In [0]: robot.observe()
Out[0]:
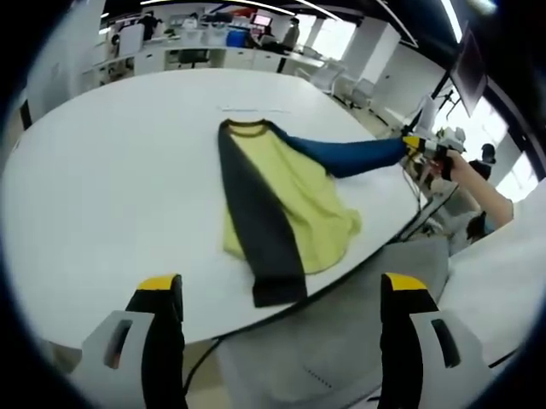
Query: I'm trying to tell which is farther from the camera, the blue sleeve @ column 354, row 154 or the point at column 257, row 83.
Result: It would be the point at column 257, row 83.
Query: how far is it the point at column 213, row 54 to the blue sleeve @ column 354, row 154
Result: It's about 2.944 m.
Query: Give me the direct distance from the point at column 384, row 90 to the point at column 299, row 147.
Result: That's roughly 5.183 m.
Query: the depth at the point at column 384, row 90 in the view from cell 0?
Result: Depth: 3.710 m.
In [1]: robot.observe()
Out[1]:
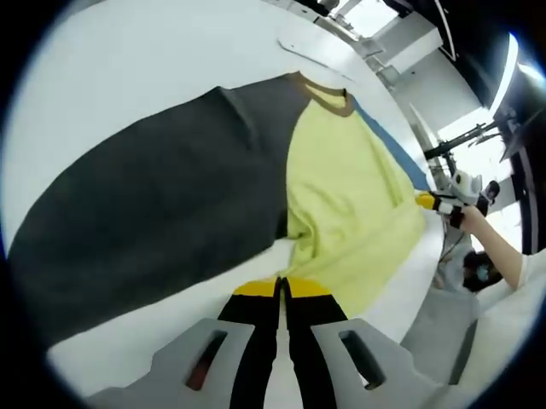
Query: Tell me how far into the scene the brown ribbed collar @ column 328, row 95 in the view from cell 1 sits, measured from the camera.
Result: Roughly 0.252 m.
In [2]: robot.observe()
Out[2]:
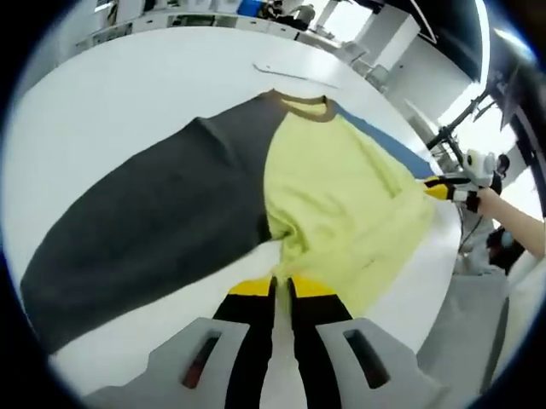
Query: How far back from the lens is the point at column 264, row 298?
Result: Approximately 0.083 m.
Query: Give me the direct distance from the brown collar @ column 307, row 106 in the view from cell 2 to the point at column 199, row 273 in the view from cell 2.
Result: Straight line: 0.283 m.
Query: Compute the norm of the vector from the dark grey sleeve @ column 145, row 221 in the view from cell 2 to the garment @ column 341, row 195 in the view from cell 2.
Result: 0.191 m or so.
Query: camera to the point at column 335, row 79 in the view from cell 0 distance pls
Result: Approximately 2.101 m.
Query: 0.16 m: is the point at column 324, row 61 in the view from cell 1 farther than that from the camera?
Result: yes
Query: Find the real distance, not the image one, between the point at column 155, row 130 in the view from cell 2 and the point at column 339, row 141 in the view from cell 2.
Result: Roughly 0.246 m in a straight line.
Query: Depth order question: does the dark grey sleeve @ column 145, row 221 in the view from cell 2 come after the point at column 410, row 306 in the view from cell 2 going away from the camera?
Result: no
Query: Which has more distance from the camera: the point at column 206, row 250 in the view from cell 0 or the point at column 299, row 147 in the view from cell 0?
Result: The point at column 299, row 147 in the view from cell 0, by depth.
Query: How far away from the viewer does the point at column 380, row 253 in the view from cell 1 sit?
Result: I'd say 0.186 m.
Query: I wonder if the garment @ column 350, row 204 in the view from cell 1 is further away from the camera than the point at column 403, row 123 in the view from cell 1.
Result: no
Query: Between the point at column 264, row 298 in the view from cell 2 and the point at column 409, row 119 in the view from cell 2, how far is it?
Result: Looks like 2.514 m.
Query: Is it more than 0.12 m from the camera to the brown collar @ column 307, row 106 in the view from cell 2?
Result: yes
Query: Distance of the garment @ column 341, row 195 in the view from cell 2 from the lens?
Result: 0.194 m from the camera.
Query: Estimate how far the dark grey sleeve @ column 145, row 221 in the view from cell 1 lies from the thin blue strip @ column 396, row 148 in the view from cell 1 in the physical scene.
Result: ~0.470 m
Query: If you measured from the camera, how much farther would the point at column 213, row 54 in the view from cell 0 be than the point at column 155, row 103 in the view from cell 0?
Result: By about 1.544 m.
